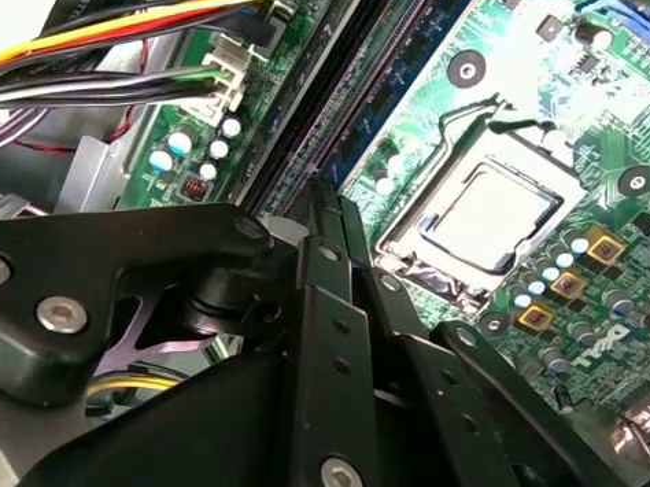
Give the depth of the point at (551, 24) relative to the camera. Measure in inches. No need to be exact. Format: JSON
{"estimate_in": 7}

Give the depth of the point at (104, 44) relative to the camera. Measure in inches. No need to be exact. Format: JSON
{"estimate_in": 5}

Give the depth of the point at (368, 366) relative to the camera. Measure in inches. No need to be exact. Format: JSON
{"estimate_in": 3}

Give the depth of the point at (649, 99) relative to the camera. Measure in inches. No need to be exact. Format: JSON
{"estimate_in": 7}

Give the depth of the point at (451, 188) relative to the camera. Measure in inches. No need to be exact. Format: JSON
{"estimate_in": 8}

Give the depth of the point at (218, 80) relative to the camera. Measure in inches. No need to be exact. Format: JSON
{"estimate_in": 6}

